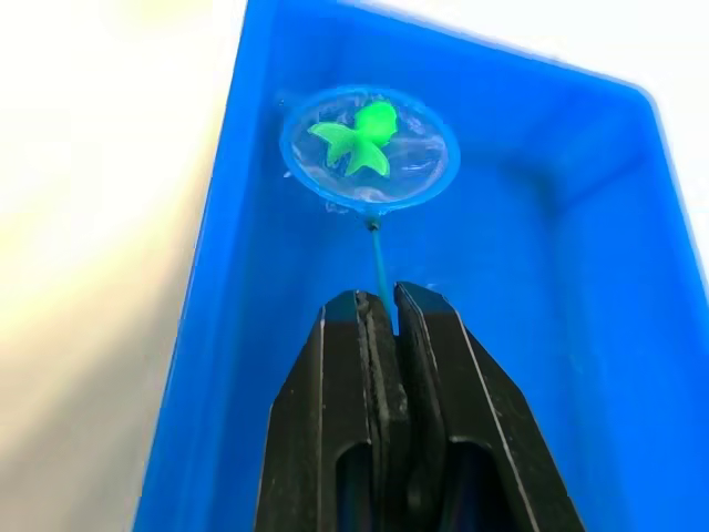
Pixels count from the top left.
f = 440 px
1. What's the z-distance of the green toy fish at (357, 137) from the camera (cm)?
16.6 cm.
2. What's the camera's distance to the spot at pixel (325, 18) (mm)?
174 mm.
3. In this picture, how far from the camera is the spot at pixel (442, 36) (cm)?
18.2 cm.
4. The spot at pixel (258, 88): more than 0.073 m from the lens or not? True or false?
True.
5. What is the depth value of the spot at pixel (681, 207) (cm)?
17.3 cm.
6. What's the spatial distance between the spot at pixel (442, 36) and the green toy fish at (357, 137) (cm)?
6.3 cm.
